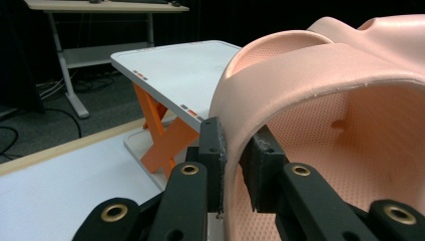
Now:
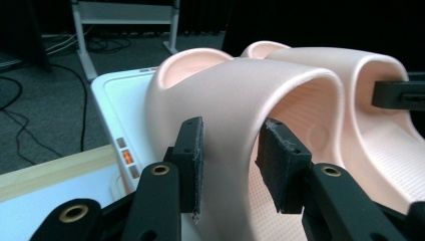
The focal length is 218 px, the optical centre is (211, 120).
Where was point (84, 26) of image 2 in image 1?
[70, 71]
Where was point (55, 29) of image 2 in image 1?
[42, 78]
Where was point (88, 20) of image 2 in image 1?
[73, 64]
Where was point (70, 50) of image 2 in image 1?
[58, 95]
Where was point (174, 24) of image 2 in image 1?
hidden
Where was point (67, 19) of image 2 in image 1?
[53, 68]
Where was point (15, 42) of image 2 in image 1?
[9, 92]
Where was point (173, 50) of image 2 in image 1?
hidden
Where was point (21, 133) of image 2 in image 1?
hidden
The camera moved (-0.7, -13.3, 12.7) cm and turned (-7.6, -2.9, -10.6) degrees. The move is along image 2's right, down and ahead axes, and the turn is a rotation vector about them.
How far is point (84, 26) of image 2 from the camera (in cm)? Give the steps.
Match in image 1: (70, 71)
Lens distortion: small
Without the rotation = (70, 71) rotated by (7.6, 2.9, 10.6) degrees = (93, 17)
Disparity in x = 93 - 84 = 9 px, too small to triangulate
Depth: about 174.2 cm
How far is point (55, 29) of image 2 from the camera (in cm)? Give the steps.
Match in image 1: (42, 78)
Lens distortion: small
Without the rotation = (42, 78) rotated by (7.6, 2.9, 10.6) degrees = (65, 19)
Disparity in x = 65 - 55 = 10 px
Pixels from centre = 65 - 211 = -146 px
Depth = (focal length * move right - pixels from centre * move ahead) / disparity = (218 * (-0.7) - (-146) * 12.7) / 10 = (-152.6 - (-1854.2)) / 10 = 1701.6 / 10 = 170.2 cm
